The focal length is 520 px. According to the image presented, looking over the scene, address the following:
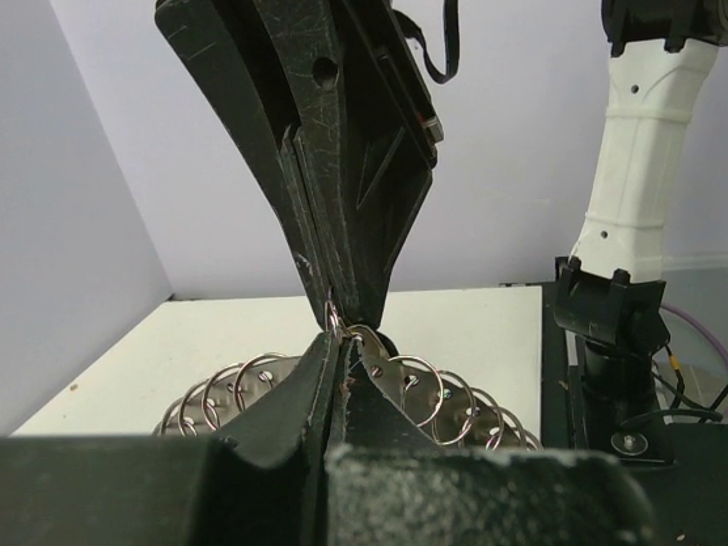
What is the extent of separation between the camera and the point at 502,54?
683mm

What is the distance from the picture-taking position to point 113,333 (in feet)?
2.937

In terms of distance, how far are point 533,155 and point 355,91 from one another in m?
0.614

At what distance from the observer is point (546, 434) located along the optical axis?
0.508 meters

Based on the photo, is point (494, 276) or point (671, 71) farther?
point (494, 276)

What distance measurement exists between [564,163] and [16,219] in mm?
794

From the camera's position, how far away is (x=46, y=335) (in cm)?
77.3

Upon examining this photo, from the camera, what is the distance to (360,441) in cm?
7.6

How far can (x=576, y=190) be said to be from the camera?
73.8cm

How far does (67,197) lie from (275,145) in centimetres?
80.3

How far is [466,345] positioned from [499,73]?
36.3cm

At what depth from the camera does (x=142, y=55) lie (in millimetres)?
825

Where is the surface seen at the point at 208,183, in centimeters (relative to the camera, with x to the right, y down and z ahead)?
(-27.3, -15.6, 90.7)

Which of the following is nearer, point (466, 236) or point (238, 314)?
point (466, 236)

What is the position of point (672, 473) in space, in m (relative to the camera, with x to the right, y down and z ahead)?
(0.264, 0.172, 0.435)

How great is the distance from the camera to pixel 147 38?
0.809m

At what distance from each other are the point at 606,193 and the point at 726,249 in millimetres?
398

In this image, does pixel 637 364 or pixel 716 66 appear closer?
pixel 637 364

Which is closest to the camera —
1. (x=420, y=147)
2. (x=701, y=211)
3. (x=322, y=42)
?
(x=322, y=42)

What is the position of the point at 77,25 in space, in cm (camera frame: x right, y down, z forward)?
(-46.4, -40.1, 83.1)

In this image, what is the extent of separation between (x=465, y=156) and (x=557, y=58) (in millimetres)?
172

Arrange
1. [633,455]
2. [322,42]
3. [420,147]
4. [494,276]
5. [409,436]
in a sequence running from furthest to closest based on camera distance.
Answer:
[494,276] → [633,455] → [420,147] → [322,42] → [409,436]

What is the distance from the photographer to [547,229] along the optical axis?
0.776 metres
